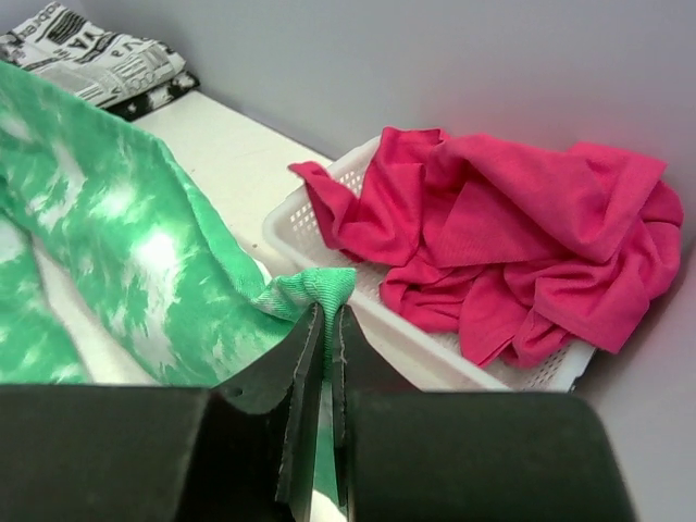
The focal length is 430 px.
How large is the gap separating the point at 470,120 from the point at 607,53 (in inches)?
6.35

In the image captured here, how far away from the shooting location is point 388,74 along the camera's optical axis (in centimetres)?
56.1

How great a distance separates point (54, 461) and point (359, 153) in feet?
1.838

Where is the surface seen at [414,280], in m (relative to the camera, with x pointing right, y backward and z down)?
(0.078, -0.502, 0.015)

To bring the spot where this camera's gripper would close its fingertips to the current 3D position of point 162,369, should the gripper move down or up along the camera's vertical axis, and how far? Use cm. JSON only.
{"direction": "down", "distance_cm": 3.3}

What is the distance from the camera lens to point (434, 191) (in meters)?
0.548

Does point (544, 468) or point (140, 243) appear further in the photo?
point (140, 243)

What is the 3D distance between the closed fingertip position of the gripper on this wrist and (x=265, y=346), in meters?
0.033

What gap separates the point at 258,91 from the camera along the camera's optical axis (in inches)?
29.75

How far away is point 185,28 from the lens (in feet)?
2.558

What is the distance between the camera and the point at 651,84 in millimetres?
385

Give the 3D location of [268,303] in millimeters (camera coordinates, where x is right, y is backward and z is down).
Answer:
(-30, -158, 14)

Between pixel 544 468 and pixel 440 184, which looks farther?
pixel 440 184

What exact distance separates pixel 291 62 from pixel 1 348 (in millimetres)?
540

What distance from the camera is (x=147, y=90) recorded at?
30.82 inches

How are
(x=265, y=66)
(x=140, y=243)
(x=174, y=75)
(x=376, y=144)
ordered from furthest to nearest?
(x=174, y=75) → (x=265, y=66) → (x=376, y=144) → (x=140, y=243)

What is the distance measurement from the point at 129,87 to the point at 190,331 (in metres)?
0.731

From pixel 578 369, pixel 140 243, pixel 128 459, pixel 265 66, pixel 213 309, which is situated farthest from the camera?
pixel 265 66

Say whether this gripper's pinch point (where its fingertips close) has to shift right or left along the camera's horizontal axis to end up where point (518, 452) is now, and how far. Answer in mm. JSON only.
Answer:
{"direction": "right", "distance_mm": 19}

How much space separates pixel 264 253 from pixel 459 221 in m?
0.263

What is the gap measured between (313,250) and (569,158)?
308mm

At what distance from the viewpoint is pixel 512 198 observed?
422 millimetres

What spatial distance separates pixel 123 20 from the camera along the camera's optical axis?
891mm

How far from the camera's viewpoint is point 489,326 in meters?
0.450

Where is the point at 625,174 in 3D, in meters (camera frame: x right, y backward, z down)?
(0.263, -0.400, -0.088)

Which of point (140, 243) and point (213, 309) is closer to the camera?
point (213, 309)

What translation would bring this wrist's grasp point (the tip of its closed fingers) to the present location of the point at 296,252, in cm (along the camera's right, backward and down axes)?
(-4.9, -30.0, -3.2)
